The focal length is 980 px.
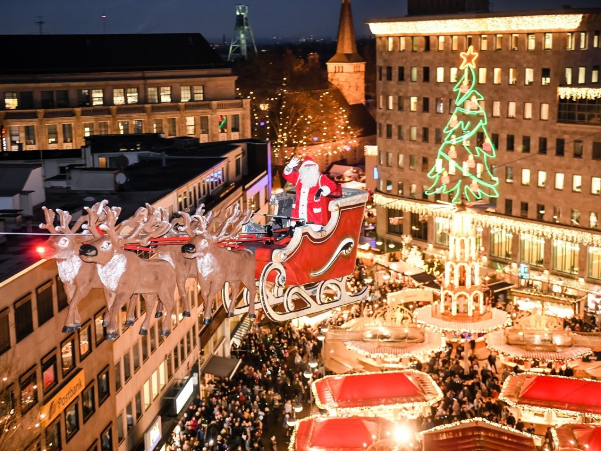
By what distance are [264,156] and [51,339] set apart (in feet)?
125

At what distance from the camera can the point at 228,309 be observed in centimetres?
1763

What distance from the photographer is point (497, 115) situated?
7376cm

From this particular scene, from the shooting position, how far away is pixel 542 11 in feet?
225

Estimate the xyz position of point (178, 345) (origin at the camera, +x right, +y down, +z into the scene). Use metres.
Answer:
(-5.64, 5.51, 44.96)

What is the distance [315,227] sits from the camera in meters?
19.1

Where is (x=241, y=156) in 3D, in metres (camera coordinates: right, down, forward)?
(-3.90, -4.57, 64.27)

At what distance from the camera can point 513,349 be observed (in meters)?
49.0

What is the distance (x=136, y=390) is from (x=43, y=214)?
8.51 metres

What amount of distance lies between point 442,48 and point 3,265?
5490 cm

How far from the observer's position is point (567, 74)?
68.6 metres

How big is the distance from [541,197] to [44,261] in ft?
161

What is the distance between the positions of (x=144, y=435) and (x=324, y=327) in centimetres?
1744

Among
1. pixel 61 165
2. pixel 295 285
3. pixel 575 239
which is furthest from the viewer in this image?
pixel 575 239

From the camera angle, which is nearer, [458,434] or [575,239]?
[458,434]

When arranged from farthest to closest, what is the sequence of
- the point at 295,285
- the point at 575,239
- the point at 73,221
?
1. the point at 575,239
2. the point at 73,221
3. the point at 295,285

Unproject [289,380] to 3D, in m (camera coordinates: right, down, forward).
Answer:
(-0.57, 7.77, 48.90)

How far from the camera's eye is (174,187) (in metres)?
45.6

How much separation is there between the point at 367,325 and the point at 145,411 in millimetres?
14162

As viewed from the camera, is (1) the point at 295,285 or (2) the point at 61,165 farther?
(2) the point at 61,165

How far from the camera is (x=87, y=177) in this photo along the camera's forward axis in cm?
4385

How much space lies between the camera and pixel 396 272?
229 ft
